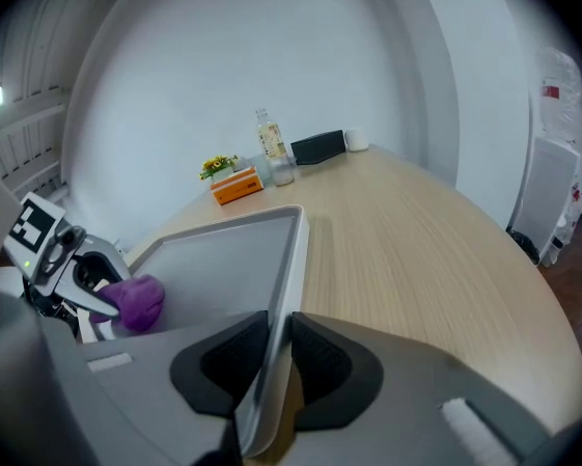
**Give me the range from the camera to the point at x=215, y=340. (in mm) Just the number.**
60

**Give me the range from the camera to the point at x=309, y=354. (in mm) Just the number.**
77

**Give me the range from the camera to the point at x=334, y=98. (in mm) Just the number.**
598

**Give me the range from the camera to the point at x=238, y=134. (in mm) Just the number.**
769

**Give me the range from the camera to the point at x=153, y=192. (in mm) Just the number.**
1063

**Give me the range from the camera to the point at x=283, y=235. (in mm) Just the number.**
199

